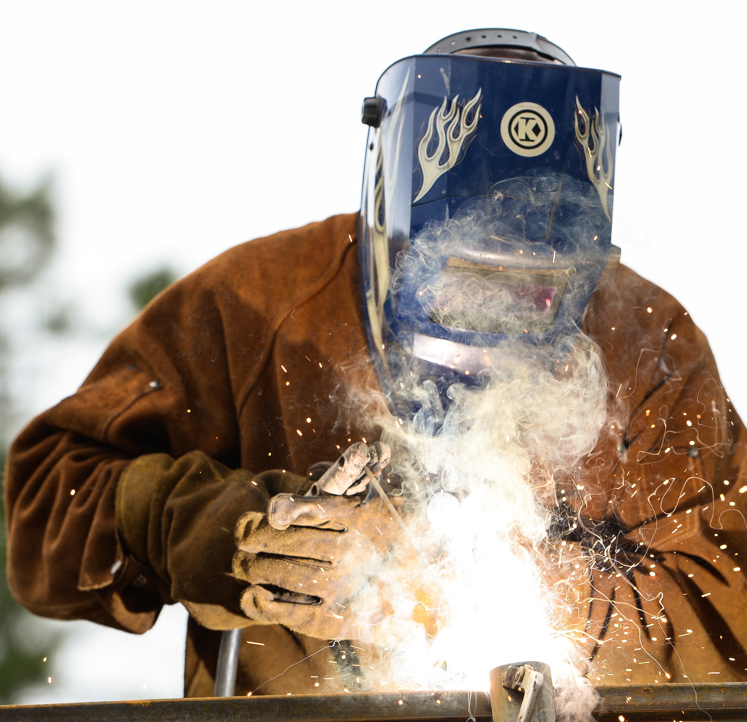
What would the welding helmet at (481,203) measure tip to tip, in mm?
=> Somewhere around 357mm.
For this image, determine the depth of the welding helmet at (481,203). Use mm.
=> Depth: 870mm.
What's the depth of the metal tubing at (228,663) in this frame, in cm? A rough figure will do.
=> 92cm, roughly.
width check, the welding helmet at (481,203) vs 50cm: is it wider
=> No
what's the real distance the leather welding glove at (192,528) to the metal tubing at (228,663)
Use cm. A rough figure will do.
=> ~14cm
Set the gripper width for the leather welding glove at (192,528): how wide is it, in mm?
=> My estimate is 155mm.
